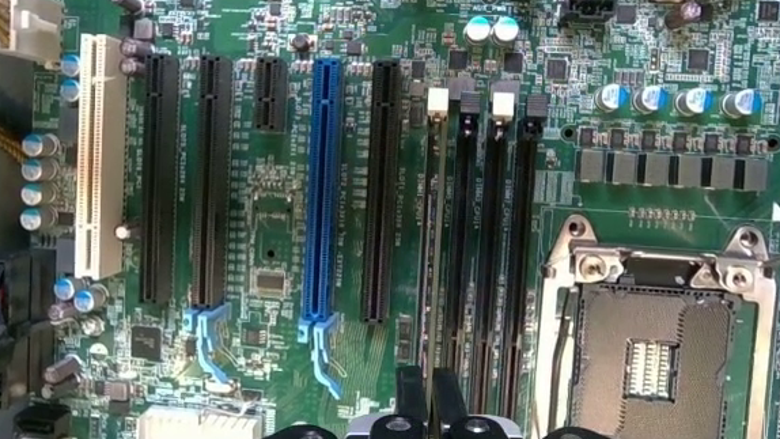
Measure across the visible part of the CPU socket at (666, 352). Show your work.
Real size ≈ 7.8 cm
Opposite edges: (538, 343), (771, 361)
Apparent size = √((771 - 538)² + (361 - 343)²) = 234 px
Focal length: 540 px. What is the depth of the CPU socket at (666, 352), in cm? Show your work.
Distance from the camera = focal length · real size / apparent size = 540 · 7.8 / 234 = 18.0 cm
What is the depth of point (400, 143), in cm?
18.9
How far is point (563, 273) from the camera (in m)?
0.18
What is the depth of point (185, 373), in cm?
20.2
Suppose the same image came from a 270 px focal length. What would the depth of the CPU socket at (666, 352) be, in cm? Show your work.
Distance from the camera = focal length · real size / apparent size = 270 · 7.8 / 234 = 9.0 cm
